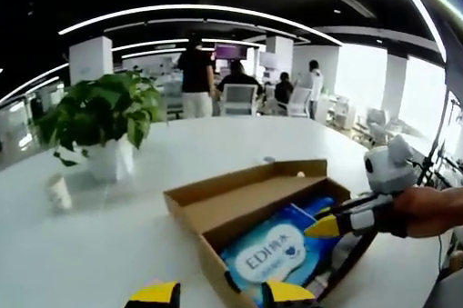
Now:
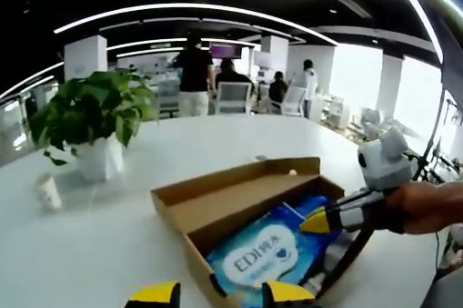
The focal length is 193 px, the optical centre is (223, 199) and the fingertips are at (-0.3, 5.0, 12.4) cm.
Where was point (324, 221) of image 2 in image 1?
[334, 224]
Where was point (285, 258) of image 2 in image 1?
[294, 256]
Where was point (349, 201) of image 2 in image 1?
[357, 204]
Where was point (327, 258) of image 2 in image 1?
[334, 256]
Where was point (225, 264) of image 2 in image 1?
[237, 262]
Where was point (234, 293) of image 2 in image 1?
[247, 290]
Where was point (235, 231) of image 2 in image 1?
[246, 230]
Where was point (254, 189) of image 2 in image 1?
[263, 191]
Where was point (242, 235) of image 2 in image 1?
[252, 235]
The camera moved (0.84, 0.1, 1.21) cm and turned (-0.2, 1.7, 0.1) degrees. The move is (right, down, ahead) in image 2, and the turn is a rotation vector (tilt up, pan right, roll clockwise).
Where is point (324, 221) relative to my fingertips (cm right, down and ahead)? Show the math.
In image 1: (334, 224)
Lens distortion: too large to triangulate
Depth ≈ 20.5 cm
Right of the camera ≈ 11.9 cm
Down from the camera ≈ 2.6 cm
From the fingertips = (right, down, depth) − fingertips = (11.9, 2.6, 20.5) − (-0.3, 5.0, 12.4) = (12.2, -2.4, 8.1) cm
Would the fingertips close on that exact spot? no
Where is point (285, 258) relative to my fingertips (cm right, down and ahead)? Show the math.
In image 1: (294, 256)
Lens distortion: small
Corrected for the turn = (294, 256) rotated by (0.2, -1.7, -0.1) degrees = (288, 255)
Shift in x = 288 − 285 = 3 px, too small to triangulate
Depth ≈ 24.0 cm
Right of the camera ≈ 8.3 cm
Down from the camera ≈ 8.0 cm
From the fingertips = (right, down, depth) − fingertips = (8.3, 8.0, 24.0) − (-0.3, 5.0, 12.4) = (8.6, 3.0, 11.6) cm
Would the fingertips close on that exact spot? no
